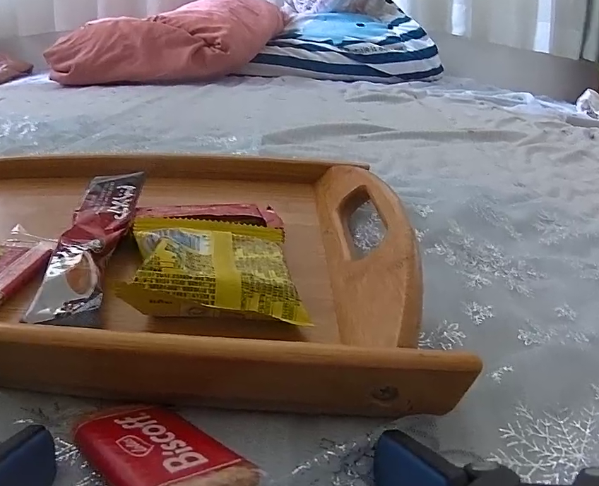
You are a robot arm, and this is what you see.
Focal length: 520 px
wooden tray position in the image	(148, 363)
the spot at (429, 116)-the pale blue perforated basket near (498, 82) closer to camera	not in view
